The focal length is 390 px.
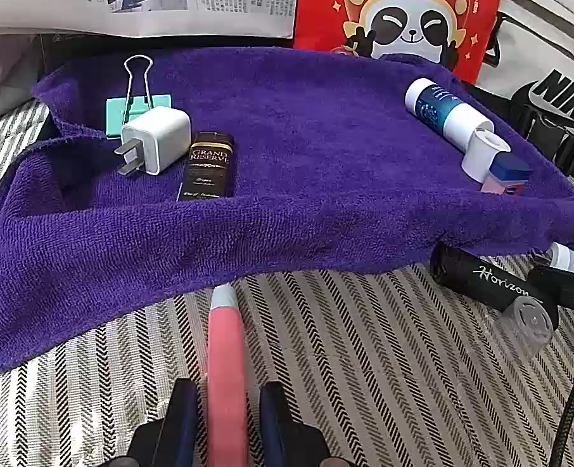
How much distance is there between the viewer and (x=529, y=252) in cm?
21.1

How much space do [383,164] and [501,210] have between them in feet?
0.283

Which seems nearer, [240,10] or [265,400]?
[265,400]

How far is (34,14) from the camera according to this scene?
0.166m

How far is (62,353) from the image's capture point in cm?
11.8

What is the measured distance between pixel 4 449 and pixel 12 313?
0.159 ft

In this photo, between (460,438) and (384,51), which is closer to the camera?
(460,438)

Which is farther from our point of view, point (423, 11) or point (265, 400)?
point (423, 11)

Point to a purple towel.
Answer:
(298, 185)

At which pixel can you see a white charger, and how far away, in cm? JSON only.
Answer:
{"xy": [155, 141], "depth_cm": 18.2}

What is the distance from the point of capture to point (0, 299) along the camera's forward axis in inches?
4.20

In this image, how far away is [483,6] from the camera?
0.325 metres

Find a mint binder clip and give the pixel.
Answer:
(133,109)

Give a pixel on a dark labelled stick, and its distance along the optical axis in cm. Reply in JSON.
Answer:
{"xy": [209, 166], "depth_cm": 19.0}

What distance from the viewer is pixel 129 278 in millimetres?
134

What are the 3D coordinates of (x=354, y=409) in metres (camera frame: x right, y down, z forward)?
(0.025, 0.059, 0.124)

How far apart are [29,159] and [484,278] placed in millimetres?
214

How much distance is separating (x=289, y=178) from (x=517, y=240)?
135mm

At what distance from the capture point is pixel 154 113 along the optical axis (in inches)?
7.66

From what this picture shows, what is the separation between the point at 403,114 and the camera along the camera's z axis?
1.039ft

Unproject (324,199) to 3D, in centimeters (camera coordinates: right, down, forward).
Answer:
(1.4, -1.3, 14.7)
